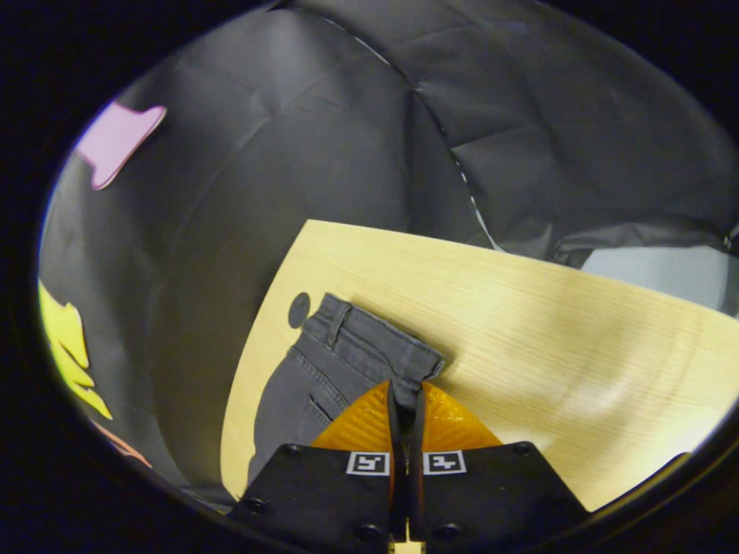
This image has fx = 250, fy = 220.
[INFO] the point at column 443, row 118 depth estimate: 21 inches
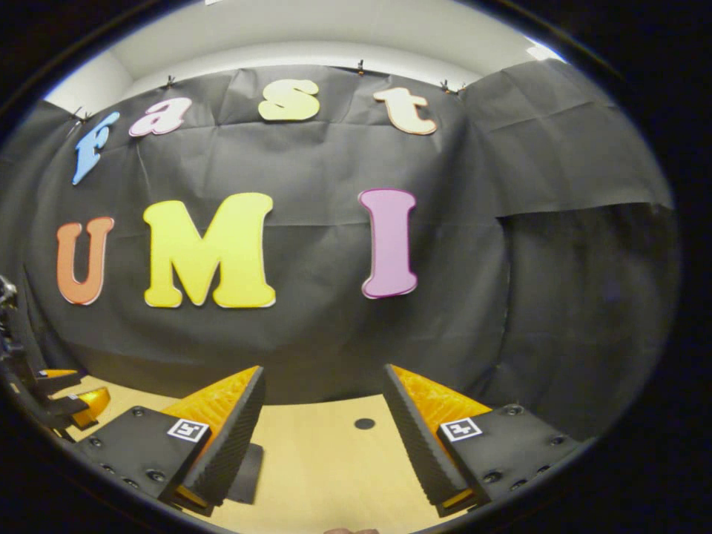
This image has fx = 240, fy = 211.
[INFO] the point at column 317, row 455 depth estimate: 15 inches
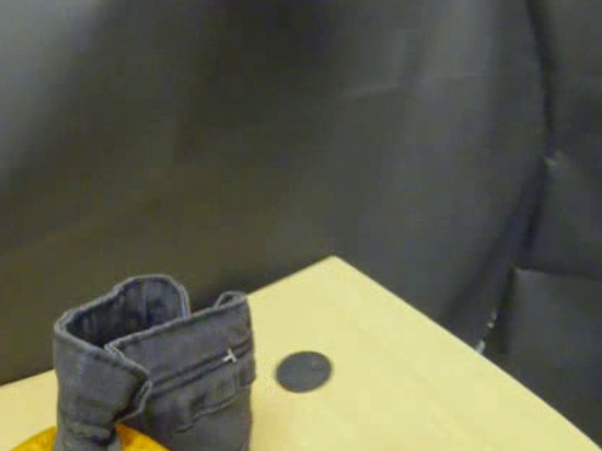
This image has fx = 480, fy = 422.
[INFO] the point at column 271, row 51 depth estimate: 15 inches
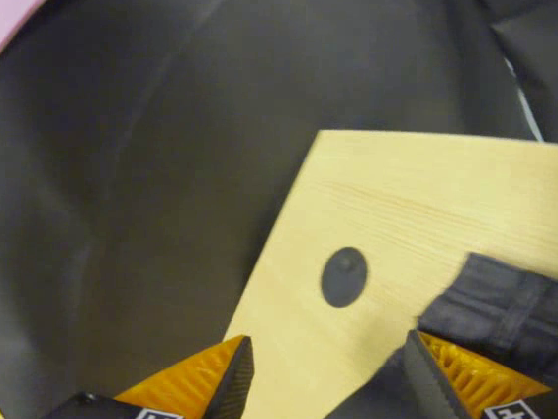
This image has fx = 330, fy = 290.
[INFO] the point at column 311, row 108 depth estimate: 14 inches
